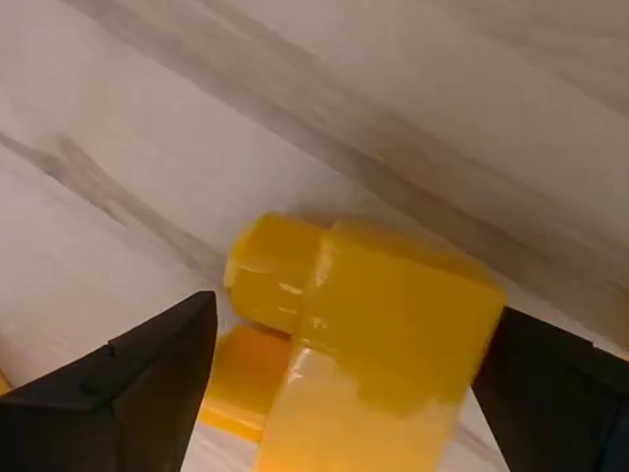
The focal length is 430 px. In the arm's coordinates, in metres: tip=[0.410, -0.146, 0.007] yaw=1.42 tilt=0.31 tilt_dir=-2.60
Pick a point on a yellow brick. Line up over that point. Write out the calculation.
Yellow brick: at (371, 333)
Going straight down, the gripper lands at: (341, 314)
Error right in the image ≈ 0.009 m
Error up in the image ≈ 0.003 m
Image right, in the arm's axes = (cos(yaw), sin(yaw)) = (cos(1.42), sin(1.42)) = (0.150, 0.989)
Image up, in the arm's axes = (-sin(yaw), cos(yaw)) = (-0.989, 0.150)
Move = error right × image right + error up × image up = 0.009 × (0.150, 0.989) + 0.003 × (-0.989, 0.150) = (-0.002, 0.009) m
Target = tip + move = (0.410, -0.146) + (-0.002, 0.009) = (0.408, -0.137) m
Length of the move = √((-0.002)² + 0.009²) = 0.009 m
Lined up to begin with (within 0.02 m)? 0.009 < 0.02, so yes
